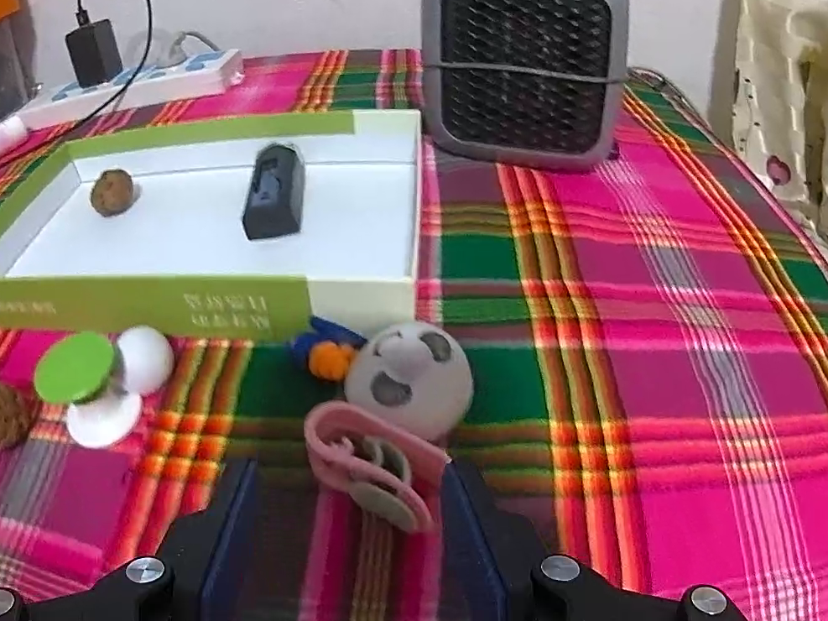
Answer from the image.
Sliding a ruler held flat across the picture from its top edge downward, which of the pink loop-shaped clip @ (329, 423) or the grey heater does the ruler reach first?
the grey heater
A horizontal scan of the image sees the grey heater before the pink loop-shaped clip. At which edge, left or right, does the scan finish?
left
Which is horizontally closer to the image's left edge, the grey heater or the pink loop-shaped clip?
the pink loop-shaped clip
